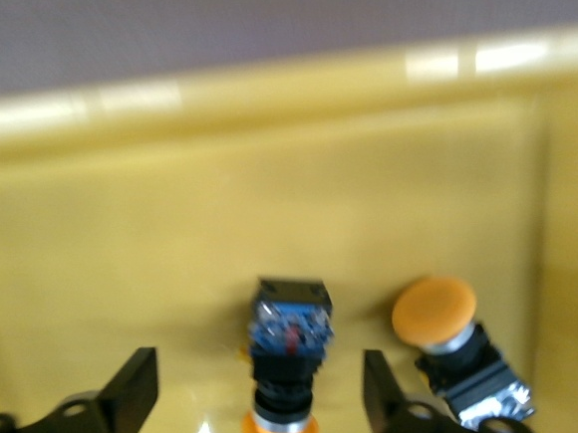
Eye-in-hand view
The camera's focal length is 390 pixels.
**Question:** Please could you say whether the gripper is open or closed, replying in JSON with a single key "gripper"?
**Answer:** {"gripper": "open"}

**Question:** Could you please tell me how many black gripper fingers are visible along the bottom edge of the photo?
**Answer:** Two gripper fingers

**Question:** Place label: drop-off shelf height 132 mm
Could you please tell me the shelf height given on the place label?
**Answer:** 132 mm

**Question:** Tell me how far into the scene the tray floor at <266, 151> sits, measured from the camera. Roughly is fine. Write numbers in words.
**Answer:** one hundred seventy-two millimetres

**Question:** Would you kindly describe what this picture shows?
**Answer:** A slightly blurry view from a gripper looks into a yellow tray or bin holding two black push-button-like parts with orange caps.

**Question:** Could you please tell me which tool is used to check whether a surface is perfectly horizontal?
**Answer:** A spirit level

